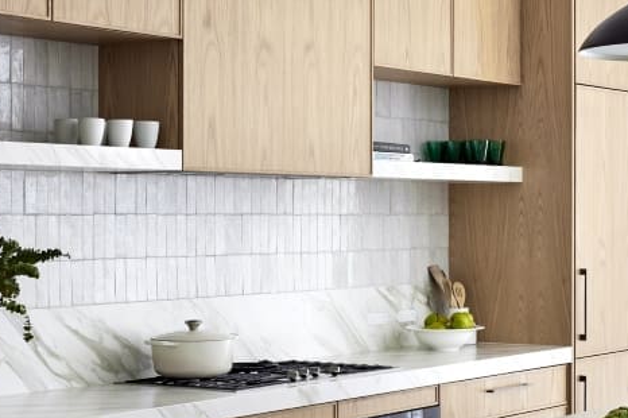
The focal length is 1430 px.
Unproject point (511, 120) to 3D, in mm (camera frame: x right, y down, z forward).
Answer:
(806, -362, 5818)

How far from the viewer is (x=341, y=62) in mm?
4905

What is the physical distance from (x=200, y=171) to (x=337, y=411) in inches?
33.8

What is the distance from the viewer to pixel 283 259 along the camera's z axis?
522 centimetres

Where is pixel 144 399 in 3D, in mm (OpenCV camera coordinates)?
(-475, 540, 4117)

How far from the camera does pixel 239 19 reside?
14.8 feet

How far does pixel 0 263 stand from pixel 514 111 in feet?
8.49

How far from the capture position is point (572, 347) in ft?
18.5

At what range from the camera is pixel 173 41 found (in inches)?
171

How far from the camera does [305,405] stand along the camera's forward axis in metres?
4.38

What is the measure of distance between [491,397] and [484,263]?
851mm

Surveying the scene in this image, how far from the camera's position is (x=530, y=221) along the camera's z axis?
5.76 meters

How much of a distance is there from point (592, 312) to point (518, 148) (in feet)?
2.39

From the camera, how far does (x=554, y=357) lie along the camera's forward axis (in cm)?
553

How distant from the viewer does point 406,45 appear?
17.1ft

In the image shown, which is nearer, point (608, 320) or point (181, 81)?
point (181, 81)

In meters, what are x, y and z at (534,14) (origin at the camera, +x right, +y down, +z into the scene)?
(0.89, -0.79, 5.76)

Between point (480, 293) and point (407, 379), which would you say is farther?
point (480, 293)

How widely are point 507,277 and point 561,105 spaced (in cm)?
74

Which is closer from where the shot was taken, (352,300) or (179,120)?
(179,120)

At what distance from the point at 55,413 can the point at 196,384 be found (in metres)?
0.59
